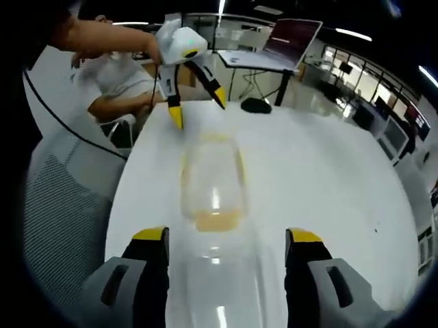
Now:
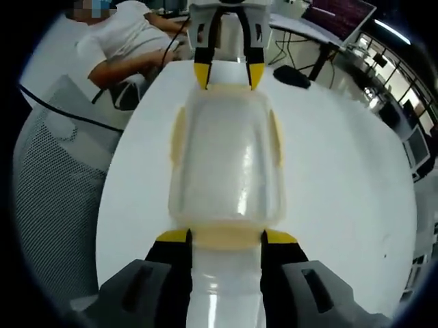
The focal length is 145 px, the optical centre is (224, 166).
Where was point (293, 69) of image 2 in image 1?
[258, 99]
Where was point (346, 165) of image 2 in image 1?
[310, 165]
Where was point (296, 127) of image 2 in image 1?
[261, 144]
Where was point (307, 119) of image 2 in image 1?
[270, 137]
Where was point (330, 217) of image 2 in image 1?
[300, 205]
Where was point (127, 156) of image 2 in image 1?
[133, 177]
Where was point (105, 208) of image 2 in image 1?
[115, 217]
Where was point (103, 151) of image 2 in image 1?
[112, 173]
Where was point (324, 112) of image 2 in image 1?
[286, 129]
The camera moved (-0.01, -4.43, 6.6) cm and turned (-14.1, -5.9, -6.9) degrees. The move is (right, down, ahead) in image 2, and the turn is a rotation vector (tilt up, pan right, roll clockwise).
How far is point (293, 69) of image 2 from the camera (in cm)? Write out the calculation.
Match in image 1: (258, 99)
Lens distortion: too large to triangulate
Depth ~ 27.0 cm
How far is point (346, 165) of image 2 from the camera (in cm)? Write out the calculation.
Match in image 1: (310, 165)
Lens distortion: too large to triangulate
Depth ~ 20.3 cm
